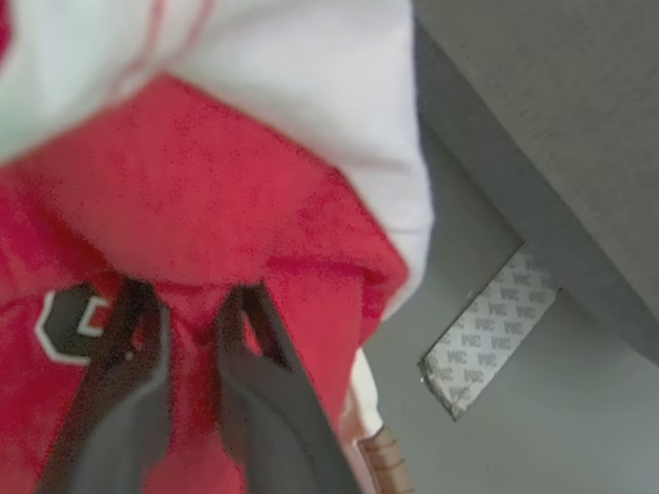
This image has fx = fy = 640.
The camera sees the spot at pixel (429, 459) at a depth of 390 millimetres.
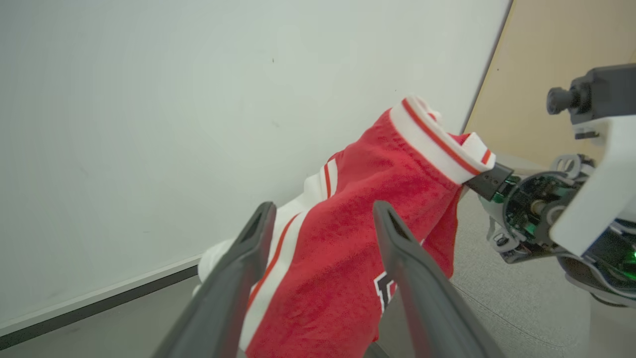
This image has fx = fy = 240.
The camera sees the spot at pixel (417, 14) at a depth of 866 millimetres.
